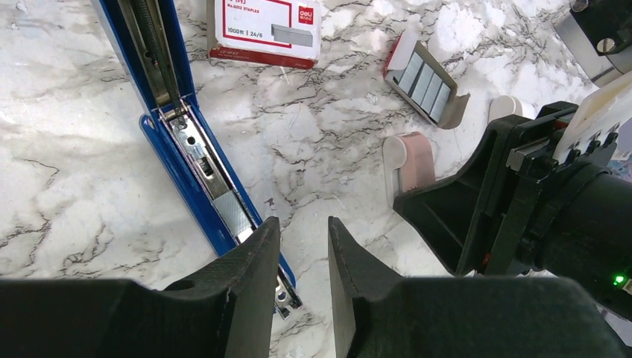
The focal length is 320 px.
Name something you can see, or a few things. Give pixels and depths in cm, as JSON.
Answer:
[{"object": "red-and-white staple box", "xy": [267, 25], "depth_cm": 19.1}, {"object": "blue stapler", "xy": [195, 172], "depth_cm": 16.8}]

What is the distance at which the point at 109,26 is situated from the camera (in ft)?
0.361

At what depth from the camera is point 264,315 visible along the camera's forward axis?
0.100 meters

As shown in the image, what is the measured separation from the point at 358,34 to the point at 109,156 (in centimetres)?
18.6

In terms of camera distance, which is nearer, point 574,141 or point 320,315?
point 574,141

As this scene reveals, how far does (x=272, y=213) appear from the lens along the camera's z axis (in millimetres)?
224

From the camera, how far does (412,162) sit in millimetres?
243

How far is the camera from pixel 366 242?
269 mm

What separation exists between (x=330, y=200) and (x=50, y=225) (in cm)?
16.8

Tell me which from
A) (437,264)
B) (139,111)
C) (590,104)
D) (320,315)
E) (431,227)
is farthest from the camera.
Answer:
(437,264)

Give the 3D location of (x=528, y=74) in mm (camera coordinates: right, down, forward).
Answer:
(238, -123, 363)

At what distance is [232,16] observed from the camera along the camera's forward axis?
0.592ft

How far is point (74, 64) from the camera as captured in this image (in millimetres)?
160

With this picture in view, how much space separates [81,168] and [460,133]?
30.4 centimetres

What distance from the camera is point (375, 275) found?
8.0cm

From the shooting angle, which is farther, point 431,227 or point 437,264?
point 437,264

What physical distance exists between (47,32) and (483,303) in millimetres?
209

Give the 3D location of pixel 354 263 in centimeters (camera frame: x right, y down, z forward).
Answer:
(1.0, 2.2, 9.0)
